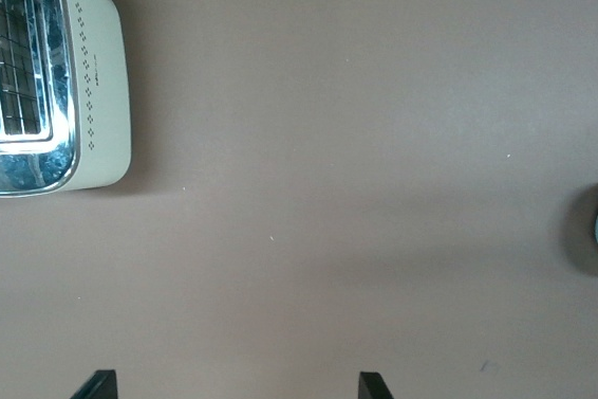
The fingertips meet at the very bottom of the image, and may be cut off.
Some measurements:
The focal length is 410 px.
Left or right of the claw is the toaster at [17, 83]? left
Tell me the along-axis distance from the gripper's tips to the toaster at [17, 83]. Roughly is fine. 10 inches
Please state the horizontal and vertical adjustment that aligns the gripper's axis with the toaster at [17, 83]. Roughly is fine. left by 9 inches, up by 8 inches
